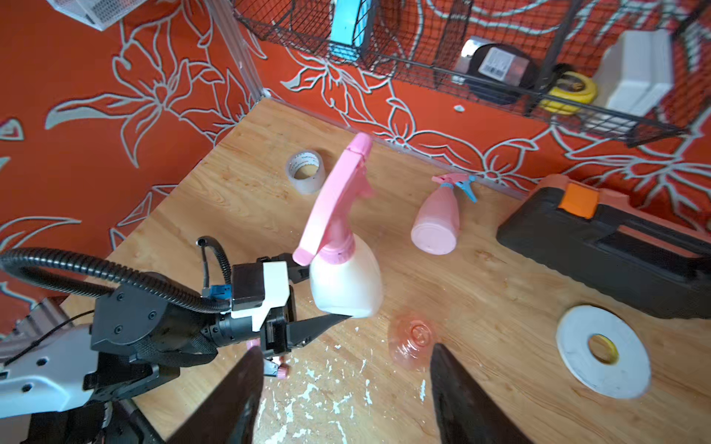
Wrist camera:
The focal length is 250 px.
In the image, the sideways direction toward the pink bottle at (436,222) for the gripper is right.
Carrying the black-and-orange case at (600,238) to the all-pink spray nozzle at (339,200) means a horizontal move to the left in the frame.
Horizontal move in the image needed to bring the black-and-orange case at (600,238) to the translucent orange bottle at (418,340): left.
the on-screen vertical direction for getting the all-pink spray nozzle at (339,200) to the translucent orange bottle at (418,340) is down
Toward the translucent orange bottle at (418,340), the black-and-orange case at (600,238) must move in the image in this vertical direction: down.
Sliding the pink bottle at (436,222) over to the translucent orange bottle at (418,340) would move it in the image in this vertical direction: down.
